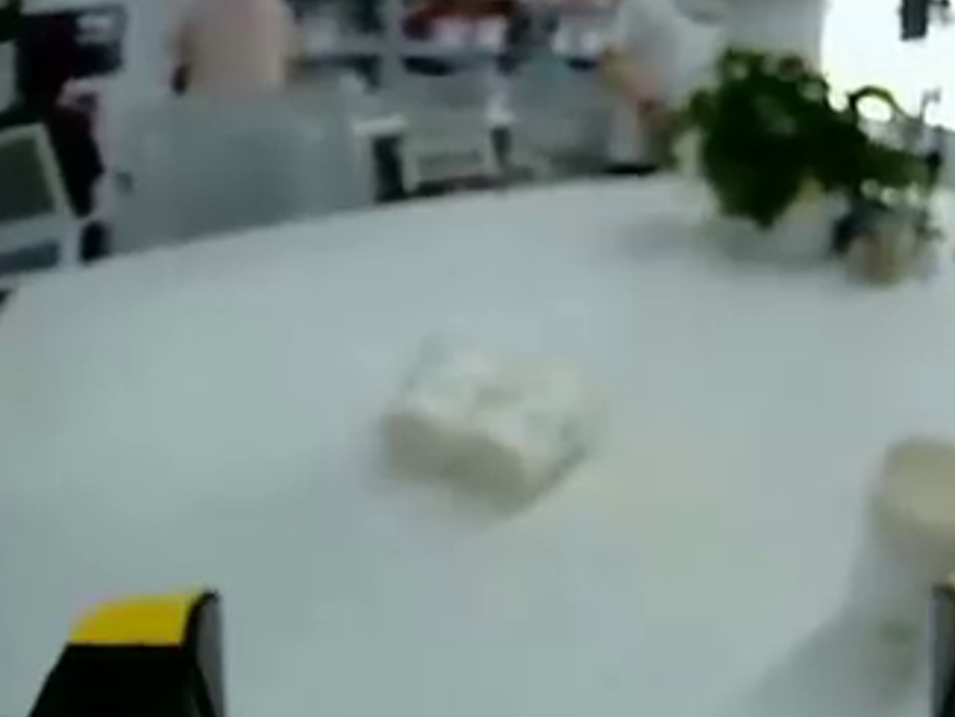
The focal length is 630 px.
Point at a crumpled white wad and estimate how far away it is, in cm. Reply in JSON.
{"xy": [489, 418], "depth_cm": 37.1}
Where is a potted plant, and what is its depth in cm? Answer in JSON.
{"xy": [791, 151], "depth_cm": 75.7}
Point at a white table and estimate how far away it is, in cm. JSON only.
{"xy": [292, 489], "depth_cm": 37.2}
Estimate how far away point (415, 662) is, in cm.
25.7
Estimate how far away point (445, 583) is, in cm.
30.7
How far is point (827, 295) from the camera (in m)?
0.75
